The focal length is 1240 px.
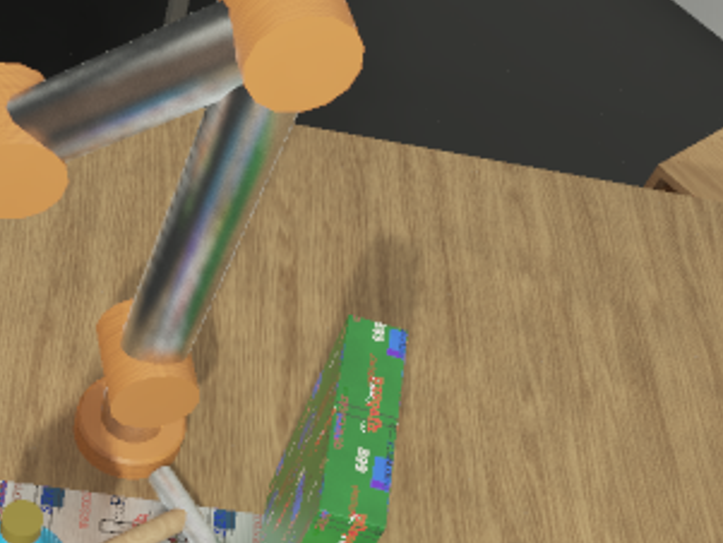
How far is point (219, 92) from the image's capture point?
0.941 meters

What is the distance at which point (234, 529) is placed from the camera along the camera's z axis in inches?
49.66

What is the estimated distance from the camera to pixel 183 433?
1282 millimetres

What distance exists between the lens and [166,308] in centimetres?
110.3

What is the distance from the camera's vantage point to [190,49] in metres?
0.924

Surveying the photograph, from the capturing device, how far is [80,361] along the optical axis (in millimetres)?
1342
